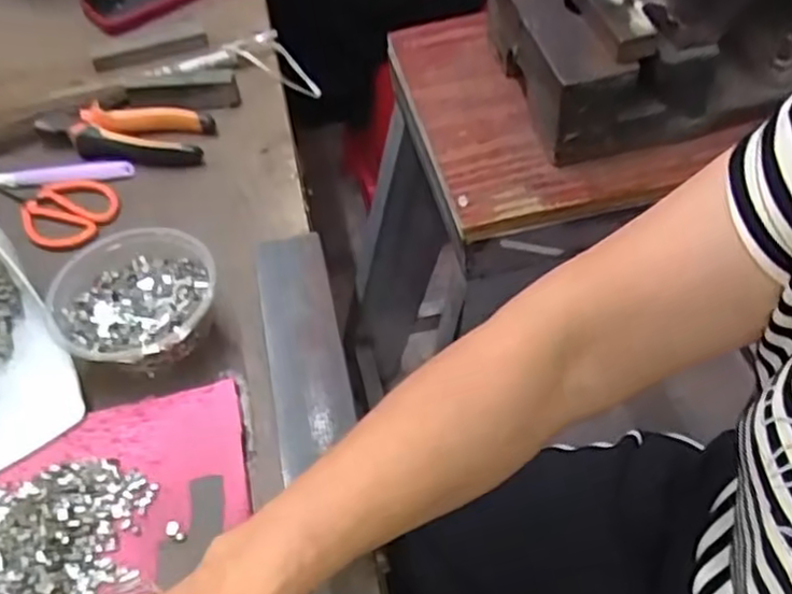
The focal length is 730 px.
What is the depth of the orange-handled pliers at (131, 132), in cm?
63.0
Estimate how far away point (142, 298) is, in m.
0.460
